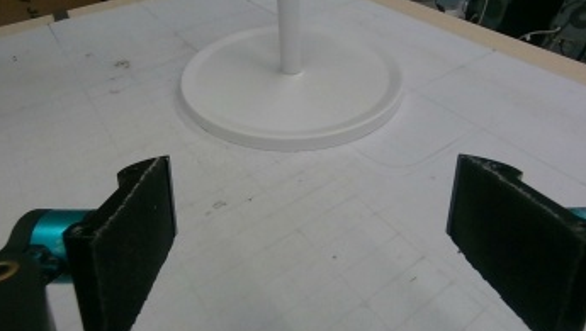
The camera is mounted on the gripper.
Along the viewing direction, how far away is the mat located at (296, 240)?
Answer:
22.3 centimeters.
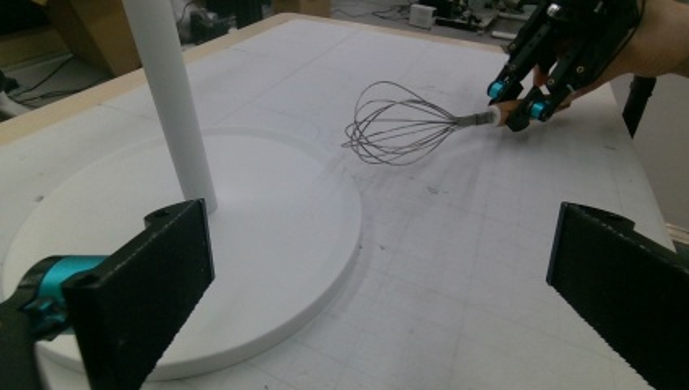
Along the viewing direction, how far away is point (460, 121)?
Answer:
32.2 centimeters.
